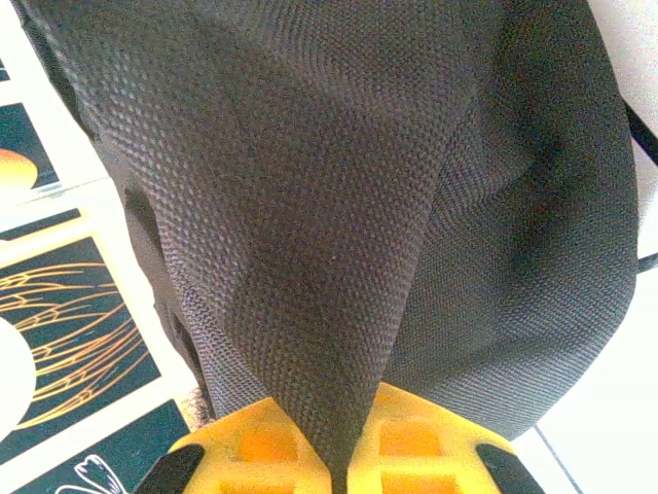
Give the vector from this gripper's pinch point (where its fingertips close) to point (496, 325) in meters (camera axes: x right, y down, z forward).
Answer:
(0.050, -0.011, 0.034)

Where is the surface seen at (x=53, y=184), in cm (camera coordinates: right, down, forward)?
(-52.2, -12.6, 76.4)

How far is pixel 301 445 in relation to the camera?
0.066 meters

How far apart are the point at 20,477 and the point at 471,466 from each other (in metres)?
0.811

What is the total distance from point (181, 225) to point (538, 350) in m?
0.108

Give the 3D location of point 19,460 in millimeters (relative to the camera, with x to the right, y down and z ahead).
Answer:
(-480, 324, 624)

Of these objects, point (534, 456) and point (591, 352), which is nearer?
point (591, 352)

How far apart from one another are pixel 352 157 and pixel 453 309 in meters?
0.067

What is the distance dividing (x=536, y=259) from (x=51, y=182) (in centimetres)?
87.0

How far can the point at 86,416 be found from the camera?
2.197 feet

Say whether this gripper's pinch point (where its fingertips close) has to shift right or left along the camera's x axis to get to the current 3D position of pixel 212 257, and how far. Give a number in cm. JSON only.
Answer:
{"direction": "left", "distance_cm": 2.4}

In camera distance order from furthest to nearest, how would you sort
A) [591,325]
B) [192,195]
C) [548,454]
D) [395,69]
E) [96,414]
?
1. [96,414]
2. [548,454]
3. [591,325]
4. [395,69]
5. [192,195]

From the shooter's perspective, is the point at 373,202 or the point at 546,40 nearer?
the point at 373,202

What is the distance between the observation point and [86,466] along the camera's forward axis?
64.5 cm

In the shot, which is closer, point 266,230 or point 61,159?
point 266,230

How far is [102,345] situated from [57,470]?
0.650 ft

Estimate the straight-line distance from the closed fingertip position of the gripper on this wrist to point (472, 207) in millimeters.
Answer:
71

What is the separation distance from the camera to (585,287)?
0.378ft

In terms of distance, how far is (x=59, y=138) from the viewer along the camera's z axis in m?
0.672

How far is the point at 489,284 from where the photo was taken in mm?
128

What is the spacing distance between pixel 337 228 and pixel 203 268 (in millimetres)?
27

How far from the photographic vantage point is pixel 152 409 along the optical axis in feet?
2.300

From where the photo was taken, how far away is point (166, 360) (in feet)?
2.412

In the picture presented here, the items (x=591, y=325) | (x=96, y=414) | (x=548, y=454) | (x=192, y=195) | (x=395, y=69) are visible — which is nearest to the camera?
(x=192, y=195)

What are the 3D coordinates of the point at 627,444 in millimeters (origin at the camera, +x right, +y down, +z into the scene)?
(105, 68, 142)

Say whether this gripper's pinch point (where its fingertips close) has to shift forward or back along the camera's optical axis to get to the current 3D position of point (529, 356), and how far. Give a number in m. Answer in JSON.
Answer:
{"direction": "forward", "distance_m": 0.030}

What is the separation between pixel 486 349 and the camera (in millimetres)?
127
